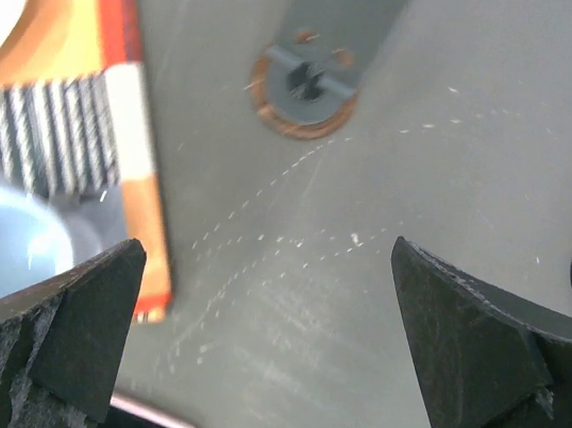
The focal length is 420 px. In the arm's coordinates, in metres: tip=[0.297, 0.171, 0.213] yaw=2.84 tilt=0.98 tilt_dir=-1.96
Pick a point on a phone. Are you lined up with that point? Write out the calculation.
Phone: pixel (133, 422)
Going straight down, the gripper lands at: (237, 241)
Error right in the picture ~ -0.079 m
Error up in the picture ~ -0.141 m
Picture right, in the arm's axes = (cos(yaw), sin(yaw)) = (cos(2.84), sin(2.84)) = (-0.955, 0.297)
Picture up, in the arm's axes = (-sin(yaw), cos(yaw)) = (-0.297, -0.955)
Move = error right * picture right + error up * picture up = -0.079 * (-0.955, 0.297) + (-0.141) * (-0.297, -0.955) = (0.117, 0.111) m
Goal = tip + move = (0.297, 0.171) + (0.117, 0.111) = (0.414, 0.282) m
Distance to move = sqrt(0.117**2 + 0.111**2) = 0.161 m
Lined up (within 0.02 m)? 0.161 >= 0.02, so no
